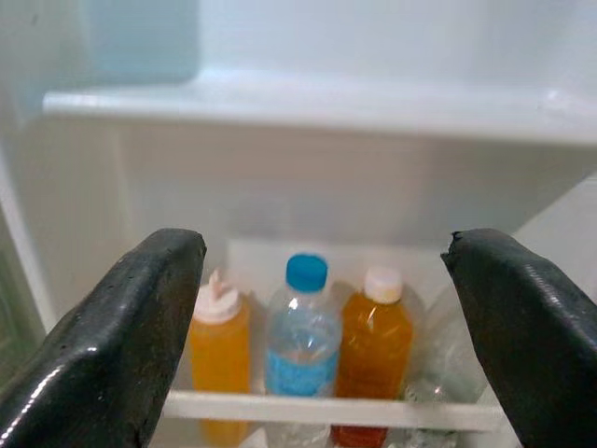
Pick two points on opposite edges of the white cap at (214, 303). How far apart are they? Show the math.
Real size: about 3.4 cm
Opposite edges: (199, 319), (230, 288)
Apparent size = sqrt((230 - 199)^2 + (319 - 288)^2) = 44 px
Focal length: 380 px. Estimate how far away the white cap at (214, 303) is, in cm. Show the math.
Distance = focal length * real size / apparent size = 380 * 3.4 / 44 = 29.4 cm
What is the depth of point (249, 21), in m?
0.218
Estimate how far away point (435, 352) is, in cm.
32.8
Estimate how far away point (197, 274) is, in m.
0.093
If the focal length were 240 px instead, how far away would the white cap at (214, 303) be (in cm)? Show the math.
Distance = focal length * real size / apparent size = 240 * 3.4 / 44 = 18.5 cm
